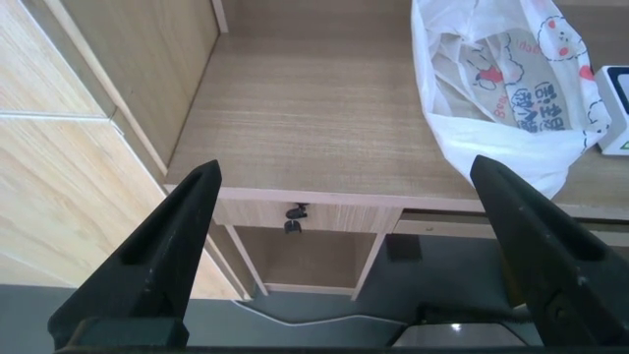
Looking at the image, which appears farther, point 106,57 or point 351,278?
point 351,278

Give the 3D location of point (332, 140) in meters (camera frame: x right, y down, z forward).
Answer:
(0.025, -0.057, 0.431)

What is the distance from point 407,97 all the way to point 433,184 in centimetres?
15.2

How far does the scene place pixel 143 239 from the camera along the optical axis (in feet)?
0.294

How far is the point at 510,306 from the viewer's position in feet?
3.177

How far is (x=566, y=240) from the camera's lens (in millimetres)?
89

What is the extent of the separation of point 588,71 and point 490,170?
427mm

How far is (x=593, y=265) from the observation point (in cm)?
7.7

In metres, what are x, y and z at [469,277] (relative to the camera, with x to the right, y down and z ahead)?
(0.490, 0.299, 1.015)

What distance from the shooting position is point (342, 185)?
1.288 ft

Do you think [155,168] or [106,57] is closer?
[106,57]

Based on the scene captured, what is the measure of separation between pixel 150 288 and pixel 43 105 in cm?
31.4

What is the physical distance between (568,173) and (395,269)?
67.8 centimetres

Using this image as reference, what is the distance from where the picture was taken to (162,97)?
38.2cm

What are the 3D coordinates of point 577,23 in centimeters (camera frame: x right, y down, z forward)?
(51.0, -31.0, 61.9)

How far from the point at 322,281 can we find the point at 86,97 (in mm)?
742

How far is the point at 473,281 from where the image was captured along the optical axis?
3.311 feet

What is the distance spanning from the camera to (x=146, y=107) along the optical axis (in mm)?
350

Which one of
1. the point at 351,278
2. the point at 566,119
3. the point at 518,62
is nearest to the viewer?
the point at 566,119

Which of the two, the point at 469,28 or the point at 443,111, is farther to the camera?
the point at 469,28

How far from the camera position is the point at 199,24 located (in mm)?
471

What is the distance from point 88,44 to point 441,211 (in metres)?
0.462

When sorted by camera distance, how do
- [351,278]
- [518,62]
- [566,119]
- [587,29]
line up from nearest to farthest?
[566,119] → [518,62] → [587,29] → [351,278]
